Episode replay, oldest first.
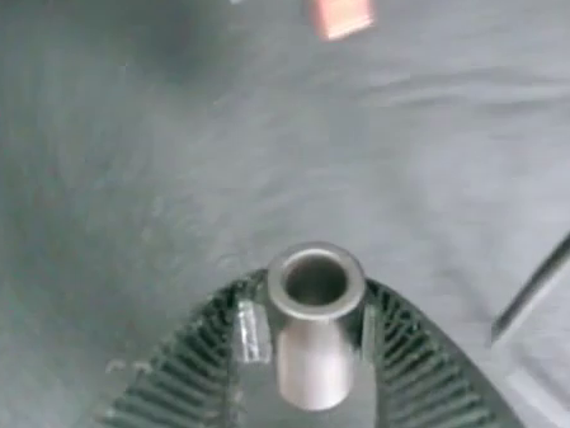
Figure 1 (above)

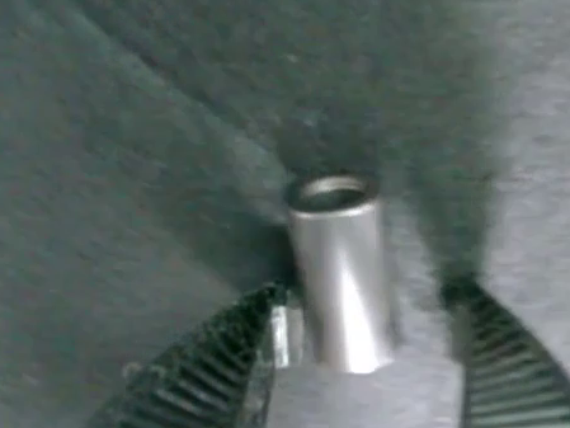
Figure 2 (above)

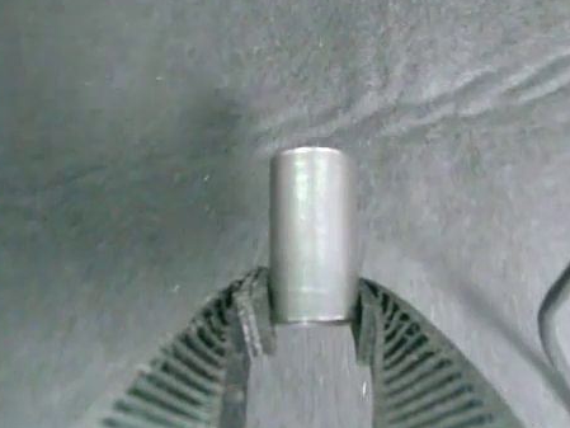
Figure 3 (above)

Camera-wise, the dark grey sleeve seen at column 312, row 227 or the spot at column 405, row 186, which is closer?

The dark grey sleeve seen at column 312, row 227

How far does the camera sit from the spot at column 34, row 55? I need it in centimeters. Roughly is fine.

17 cm

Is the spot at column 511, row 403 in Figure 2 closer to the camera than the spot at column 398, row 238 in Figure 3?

Yes

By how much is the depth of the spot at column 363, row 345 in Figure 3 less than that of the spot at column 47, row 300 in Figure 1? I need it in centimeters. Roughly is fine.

10 cm

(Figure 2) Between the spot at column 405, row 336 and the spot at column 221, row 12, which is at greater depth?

The spot at column 405, row 336

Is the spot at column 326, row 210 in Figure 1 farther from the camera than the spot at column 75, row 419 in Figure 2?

Yes

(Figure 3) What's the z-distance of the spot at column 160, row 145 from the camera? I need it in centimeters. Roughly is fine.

17 cm

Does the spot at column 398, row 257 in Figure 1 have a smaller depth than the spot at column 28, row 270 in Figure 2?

No

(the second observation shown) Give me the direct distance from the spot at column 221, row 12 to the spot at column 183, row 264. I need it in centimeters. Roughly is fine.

5 cm

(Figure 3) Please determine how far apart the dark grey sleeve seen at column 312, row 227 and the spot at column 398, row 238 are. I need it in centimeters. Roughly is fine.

5 cm

